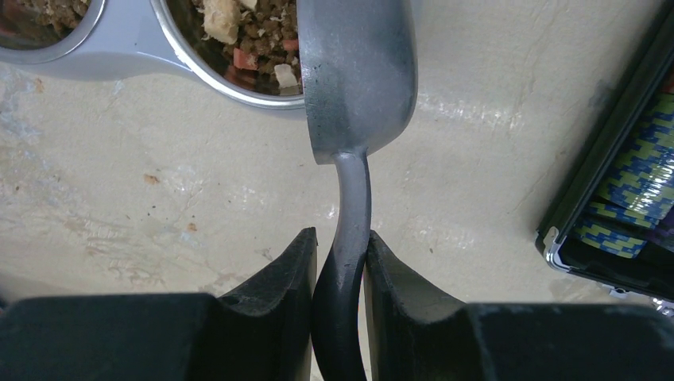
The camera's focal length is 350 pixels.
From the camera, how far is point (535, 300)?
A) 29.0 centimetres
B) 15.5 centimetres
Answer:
A)
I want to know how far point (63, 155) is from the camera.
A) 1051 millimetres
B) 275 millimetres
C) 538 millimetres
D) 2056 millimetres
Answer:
B)
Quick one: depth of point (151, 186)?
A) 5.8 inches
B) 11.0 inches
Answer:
B)
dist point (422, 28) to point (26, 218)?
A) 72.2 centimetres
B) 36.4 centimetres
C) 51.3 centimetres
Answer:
B)
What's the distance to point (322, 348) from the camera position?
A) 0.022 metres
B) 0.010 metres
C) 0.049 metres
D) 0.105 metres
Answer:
D)
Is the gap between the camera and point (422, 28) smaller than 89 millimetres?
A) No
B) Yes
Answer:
A)
